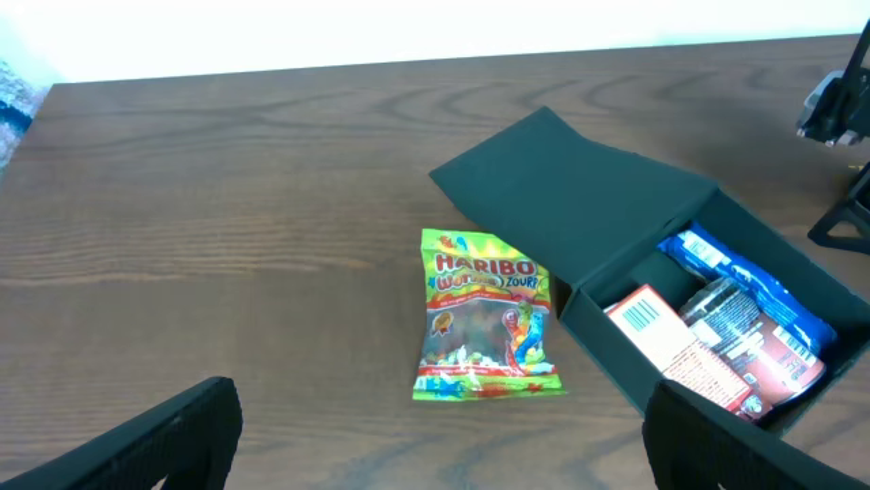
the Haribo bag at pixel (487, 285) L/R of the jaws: right
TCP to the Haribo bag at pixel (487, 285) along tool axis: 31 centimeters
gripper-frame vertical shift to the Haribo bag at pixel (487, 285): down 16 centimeters
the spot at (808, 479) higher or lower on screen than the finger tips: lower
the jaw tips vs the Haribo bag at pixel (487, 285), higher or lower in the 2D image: lower
